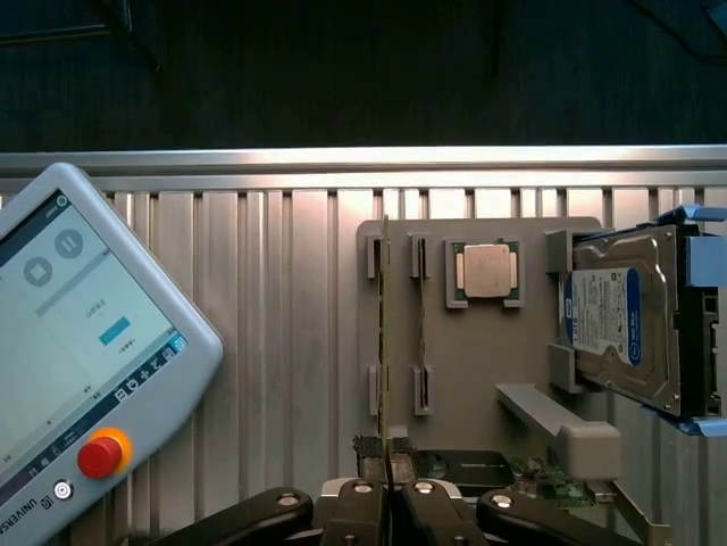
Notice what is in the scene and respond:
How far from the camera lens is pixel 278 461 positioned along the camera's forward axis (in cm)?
38.6

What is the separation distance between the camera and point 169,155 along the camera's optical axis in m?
0.395

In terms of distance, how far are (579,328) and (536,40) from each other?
1.236 m

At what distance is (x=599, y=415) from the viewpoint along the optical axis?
1.250 ft

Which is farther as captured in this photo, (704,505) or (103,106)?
(103,106)

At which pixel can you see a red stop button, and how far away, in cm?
(100,454), 33.5 cm

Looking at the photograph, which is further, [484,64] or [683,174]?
[484,64]

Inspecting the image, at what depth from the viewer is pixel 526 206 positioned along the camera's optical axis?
38.7 centimetres

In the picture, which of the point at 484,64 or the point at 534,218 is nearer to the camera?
the point at 534,218

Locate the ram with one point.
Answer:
(386,341)

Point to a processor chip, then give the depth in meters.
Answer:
[485, 271], 0.364 meters

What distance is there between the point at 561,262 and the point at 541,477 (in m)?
0.161

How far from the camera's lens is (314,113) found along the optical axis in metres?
1.265

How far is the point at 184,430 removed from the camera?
390 mm

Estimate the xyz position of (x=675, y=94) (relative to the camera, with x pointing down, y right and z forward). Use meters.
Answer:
(-0.528, 0.901, 1.274)

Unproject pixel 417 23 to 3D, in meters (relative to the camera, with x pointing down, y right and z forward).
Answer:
(-0.734, 0.158, 1.279)

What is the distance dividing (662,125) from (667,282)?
132.2 centimetres

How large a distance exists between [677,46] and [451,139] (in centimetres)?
72.2

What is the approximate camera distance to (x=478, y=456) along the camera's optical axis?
1.117 feet

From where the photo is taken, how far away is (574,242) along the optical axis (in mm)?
346

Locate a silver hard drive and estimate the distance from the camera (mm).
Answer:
(624,317), 275 mm
